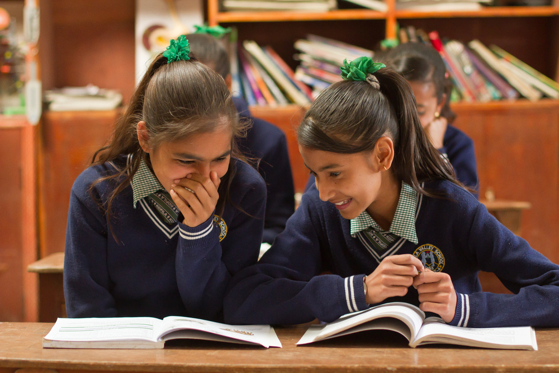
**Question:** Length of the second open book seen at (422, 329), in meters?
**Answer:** 0.385 m.

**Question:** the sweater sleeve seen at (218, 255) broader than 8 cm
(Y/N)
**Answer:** Y.

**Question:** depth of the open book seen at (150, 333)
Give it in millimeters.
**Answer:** 1284 mm.

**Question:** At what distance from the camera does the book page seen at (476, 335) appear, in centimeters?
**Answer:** 126.1 cm.

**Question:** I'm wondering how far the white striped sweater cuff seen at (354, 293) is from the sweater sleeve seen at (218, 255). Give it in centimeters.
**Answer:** 29.1 cm.

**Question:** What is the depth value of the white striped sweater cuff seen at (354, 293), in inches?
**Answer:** 53.1 in.

